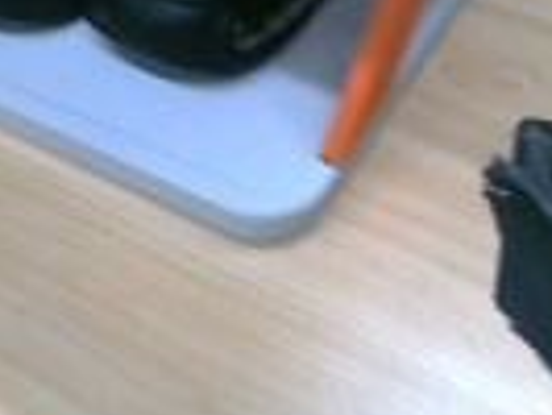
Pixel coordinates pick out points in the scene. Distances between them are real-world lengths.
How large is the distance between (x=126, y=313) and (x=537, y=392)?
11.3cm

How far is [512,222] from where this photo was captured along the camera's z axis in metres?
0.101

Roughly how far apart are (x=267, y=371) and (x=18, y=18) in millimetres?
157

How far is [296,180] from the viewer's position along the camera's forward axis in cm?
28.1

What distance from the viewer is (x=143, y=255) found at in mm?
276

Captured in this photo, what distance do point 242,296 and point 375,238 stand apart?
0.150ft

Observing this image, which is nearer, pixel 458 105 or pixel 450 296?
pixel 450 296

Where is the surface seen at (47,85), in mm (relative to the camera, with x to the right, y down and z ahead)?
(-80, -42, 305)

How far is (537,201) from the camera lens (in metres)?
0.096

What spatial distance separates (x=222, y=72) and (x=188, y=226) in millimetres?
58

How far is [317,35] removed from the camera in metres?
0.325

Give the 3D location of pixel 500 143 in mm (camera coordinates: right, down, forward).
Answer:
(72, -22, 311)

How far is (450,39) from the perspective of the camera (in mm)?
342

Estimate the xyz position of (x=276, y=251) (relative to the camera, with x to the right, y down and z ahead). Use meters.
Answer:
(-0.001, 0.013, 0.280)

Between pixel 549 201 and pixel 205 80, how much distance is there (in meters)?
0.224

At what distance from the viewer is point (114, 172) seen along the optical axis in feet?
0.953

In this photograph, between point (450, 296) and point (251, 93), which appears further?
point (251, 93)

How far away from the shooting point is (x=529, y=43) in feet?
1.120

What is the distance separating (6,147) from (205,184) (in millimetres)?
74

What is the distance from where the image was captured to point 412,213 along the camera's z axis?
11.45 inches
